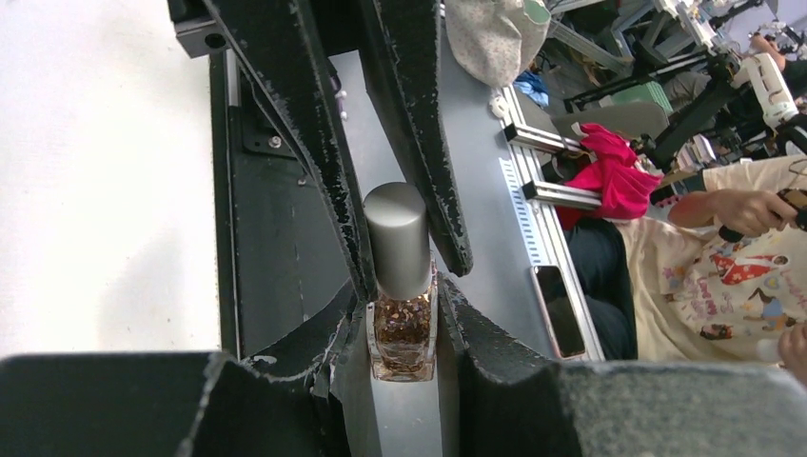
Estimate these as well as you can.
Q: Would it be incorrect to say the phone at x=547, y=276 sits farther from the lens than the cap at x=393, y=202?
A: no
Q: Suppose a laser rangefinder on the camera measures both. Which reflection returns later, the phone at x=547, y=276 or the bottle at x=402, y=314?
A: the phone
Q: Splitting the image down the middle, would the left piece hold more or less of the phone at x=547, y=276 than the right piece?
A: less
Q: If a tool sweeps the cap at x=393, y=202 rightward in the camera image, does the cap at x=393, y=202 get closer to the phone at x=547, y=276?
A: yes
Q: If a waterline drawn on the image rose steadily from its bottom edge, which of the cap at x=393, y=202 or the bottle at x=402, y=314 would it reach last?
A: the cap
